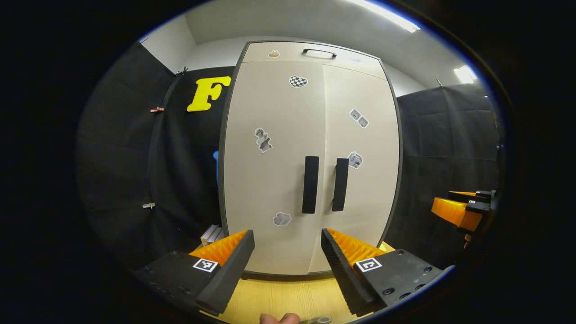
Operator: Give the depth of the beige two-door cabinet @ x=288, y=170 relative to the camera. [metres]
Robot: roughly 0.342 metres
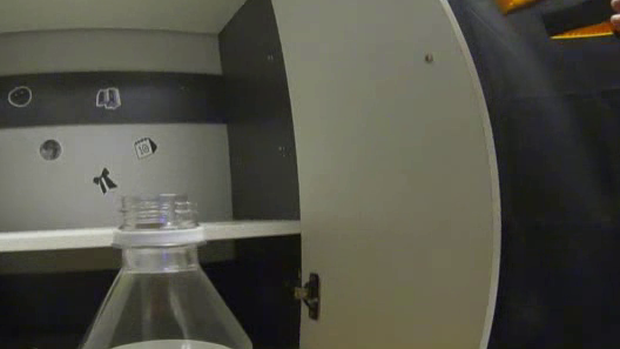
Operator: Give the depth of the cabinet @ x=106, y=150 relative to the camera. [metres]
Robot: roughly 0.588 metres
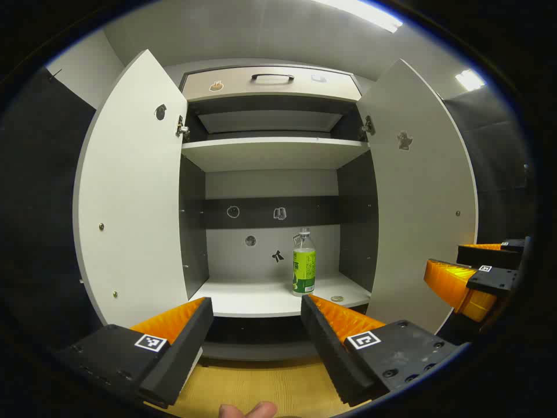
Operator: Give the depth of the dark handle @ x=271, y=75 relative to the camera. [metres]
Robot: roughly 0.396 metres
